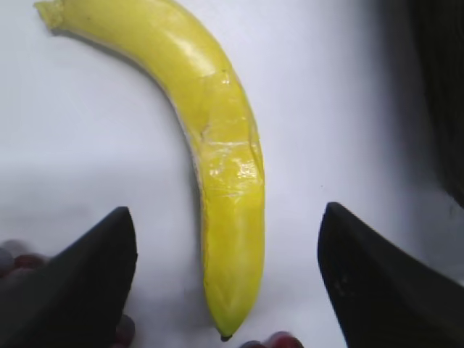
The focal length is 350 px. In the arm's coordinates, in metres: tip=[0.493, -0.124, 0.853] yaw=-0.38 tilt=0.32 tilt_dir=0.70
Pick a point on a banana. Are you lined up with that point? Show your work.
Banana: pixel (218, 152)
Spot straight below the gripper: (216, 208)
Error right in the image ≈ 0.001 m
Error up in the image ≈ 0.024 m
Image right, in the arm's axes = (cos(yaw), sin(yaw)) = (cos(-0.38), sin(-0.38)) = (0.929, -0.371)
Image up, in the arm's axes = (-sin(yaw), cos(yaw)) = (0.371, 0.929)
Move = error right × image right + error up × image up = 0.001 × (0.929, -0.371) + 0.024 × (0.371, 0.929) = (0.010, 0.022) m
New position = tip + move = (0.493, -0.124) + (0.010, 0.022) = (0.503, -0.102) m
Length of the move = √(0.010² + 0.022²) = 0.024 m
Lined up (within 0.02 m)? 0.024 ≥ 0.02, so no
